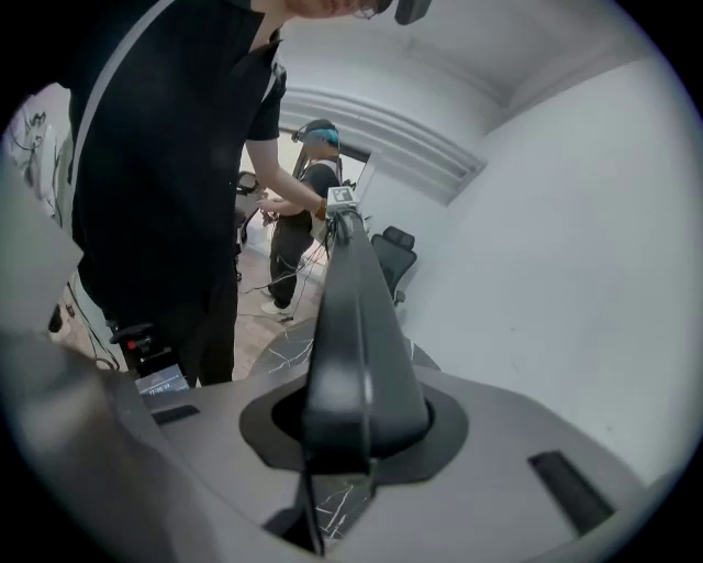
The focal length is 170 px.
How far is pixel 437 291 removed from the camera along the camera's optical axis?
1203mm

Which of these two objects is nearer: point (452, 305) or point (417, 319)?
point (452, 305)

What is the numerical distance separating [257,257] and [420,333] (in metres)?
2.396

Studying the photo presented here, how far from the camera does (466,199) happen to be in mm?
1309

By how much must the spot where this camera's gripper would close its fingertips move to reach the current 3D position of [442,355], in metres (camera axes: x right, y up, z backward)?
(0.495, -0.376, -0.717)

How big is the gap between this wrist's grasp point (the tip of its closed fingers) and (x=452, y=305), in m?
1.061

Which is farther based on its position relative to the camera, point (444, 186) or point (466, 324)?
point (444, 186)

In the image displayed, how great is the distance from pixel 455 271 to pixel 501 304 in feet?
1.705

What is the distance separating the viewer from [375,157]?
5.504 feet

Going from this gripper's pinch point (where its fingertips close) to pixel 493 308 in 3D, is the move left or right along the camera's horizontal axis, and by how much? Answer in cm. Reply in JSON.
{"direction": "right", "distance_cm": 64.8}

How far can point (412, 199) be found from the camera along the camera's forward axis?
1783 millimetres

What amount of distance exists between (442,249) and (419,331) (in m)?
0.804

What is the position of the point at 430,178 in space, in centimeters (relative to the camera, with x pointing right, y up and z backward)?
(87.5, 117.5, -167.3)

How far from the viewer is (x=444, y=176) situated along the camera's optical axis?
64.36 inches

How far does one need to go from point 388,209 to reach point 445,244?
811 millimetres

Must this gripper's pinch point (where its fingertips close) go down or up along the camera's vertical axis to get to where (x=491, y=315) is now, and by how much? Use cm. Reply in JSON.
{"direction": "down", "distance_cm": 11.2}

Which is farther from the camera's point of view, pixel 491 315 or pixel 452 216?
pixel 452 216

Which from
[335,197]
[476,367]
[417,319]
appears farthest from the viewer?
[417,319]

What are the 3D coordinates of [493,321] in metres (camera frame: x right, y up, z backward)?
(0.618, -0.189, -0.604)

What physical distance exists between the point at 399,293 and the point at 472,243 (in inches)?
30.00

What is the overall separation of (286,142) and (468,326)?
9.829ft

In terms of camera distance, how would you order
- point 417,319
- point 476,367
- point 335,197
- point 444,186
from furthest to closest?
point 444,186
point 417,319
point 476,367
point 335,197

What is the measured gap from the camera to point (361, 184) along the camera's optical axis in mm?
1805

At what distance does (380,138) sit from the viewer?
1.584 metres

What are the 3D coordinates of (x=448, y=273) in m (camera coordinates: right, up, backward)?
(0.710, 0.046, -1.163)

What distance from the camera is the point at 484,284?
75.3 cm

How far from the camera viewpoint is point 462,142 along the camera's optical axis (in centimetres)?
105.4
